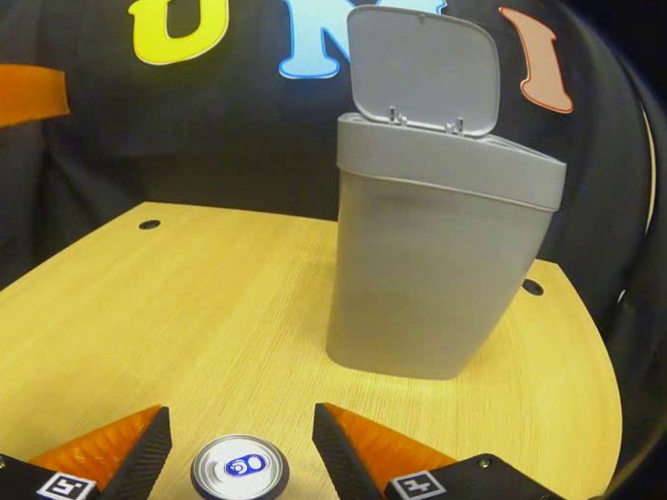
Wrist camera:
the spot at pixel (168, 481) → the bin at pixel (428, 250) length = 0.324 metres
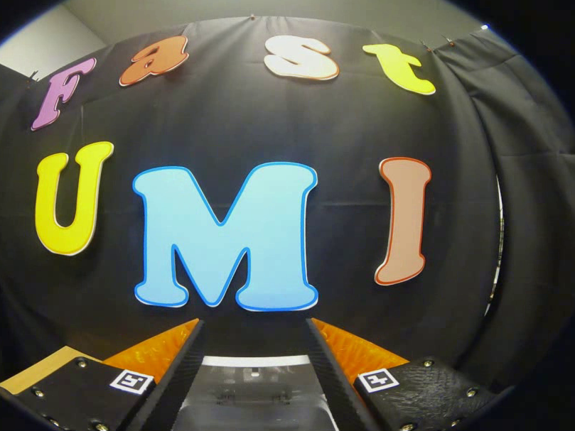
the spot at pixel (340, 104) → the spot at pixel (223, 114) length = 0.248 metres
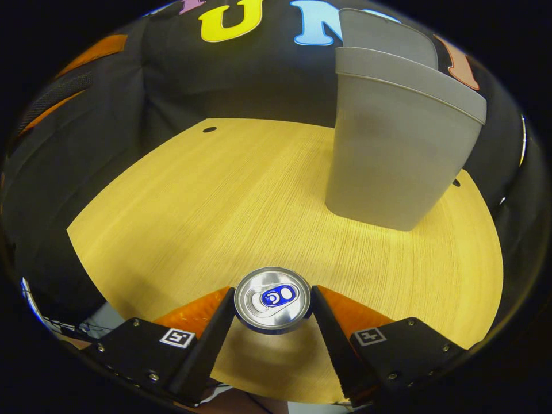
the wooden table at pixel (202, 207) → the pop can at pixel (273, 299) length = 0.250 metres
